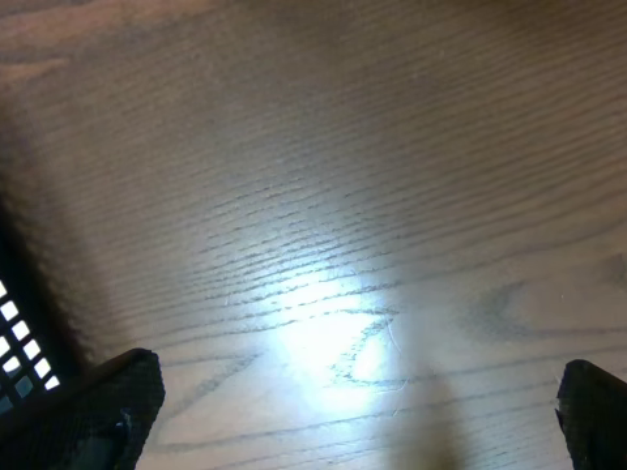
How much lateral travel brings the tool tip in line with the black basket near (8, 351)?
Answer:
left 17.6 cm
In the direction the gripper is pointing, how far off is the black basket?
Answer:
approx. 9.5 cm
